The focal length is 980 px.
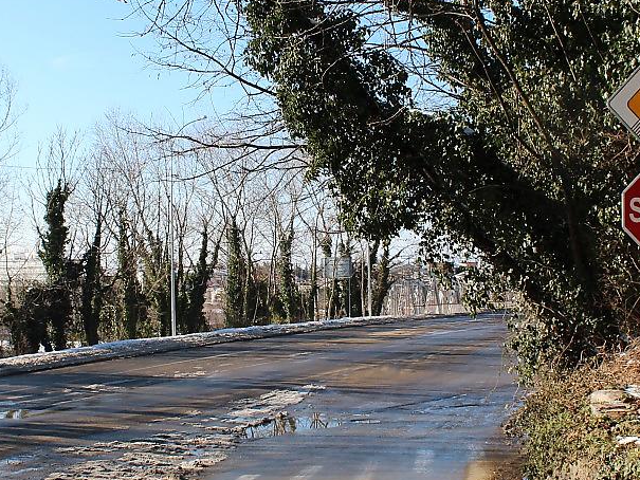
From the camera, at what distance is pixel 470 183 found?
527 inches

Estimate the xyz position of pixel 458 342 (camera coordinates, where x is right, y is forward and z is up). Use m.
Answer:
(5.00, 36.19, -3.70)

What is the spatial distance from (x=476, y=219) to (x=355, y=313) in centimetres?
5688

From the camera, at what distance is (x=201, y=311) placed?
5273 cm

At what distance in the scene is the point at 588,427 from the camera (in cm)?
763

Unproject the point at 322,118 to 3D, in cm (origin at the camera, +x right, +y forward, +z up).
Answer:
(2, 1385, 170)

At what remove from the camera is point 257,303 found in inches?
2329

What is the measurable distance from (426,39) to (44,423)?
28.9 ft

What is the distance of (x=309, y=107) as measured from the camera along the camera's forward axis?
45.3 feet

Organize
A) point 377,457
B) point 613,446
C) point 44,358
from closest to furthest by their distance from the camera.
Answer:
point 613,446, point 377,457, point 44,358

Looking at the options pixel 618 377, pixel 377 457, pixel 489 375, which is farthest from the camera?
pixel 489 375

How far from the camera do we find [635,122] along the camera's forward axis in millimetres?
7651

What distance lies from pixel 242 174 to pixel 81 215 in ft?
120

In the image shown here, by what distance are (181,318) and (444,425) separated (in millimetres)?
36370

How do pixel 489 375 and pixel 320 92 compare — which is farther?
pixel 489 375

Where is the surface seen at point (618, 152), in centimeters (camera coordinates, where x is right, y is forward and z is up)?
(339, 1147, 100)

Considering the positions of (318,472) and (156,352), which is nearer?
(318,472)

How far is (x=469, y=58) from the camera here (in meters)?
13.4

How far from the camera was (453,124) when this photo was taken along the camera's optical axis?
1366 centimetres

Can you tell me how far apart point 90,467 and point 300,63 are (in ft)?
19.7

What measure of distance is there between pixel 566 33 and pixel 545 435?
5.05m

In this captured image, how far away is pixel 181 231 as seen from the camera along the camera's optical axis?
54.9m

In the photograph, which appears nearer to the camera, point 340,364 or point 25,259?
point 340,364
